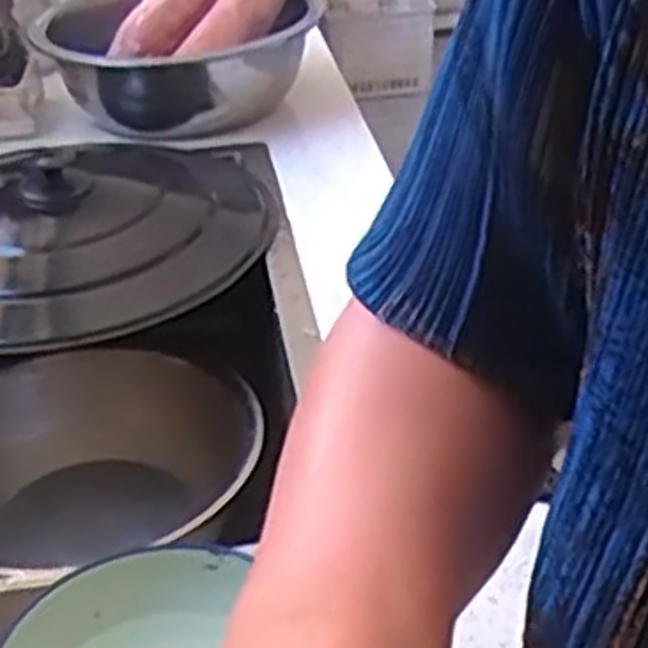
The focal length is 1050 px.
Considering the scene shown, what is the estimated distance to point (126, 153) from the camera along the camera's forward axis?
3.470 ft

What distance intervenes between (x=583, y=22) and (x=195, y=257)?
62.9 centimetres

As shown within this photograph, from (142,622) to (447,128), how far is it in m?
0.338

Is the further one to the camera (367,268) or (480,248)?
(367,268)

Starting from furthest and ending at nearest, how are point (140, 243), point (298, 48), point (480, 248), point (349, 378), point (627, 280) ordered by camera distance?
point (298, 48)
point (140, 243)
point (349, 378)
point (480, 248)
point (627, 280)

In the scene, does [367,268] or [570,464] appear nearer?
[570,464]

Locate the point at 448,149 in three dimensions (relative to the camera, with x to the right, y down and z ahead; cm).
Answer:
(3.7, -5.1, 31.9)

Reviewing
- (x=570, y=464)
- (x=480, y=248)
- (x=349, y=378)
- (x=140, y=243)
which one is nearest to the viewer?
(x=570, y=464)

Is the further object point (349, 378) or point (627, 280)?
point (349, 378)

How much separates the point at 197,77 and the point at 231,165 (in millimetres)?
122

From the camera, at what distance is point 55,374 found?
0.938 metres

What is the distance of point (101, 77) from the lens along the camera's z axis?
3.656 ft

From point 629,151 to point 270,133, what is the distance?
0.902 metres

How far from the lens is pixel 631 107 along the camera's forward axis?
24.5cm

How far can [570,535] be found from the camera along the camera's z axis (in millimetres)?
282

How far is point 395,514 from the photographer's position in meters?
0.285

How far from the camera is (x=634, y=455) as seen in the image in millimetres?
251

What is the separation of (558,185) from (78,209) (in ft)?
2.228

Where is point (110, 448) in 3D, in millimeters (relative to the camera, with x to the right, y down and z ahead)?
(-190, 111, 920)

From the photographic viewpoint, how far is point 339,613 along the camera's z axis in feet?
0.805

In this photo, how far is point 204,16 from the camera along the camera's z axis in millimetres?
1159

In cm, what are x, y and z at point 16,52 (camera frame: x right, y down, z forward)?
(-34.4, -30.3, 117.9)

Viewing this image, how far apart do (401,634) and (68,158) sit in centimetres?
76.3
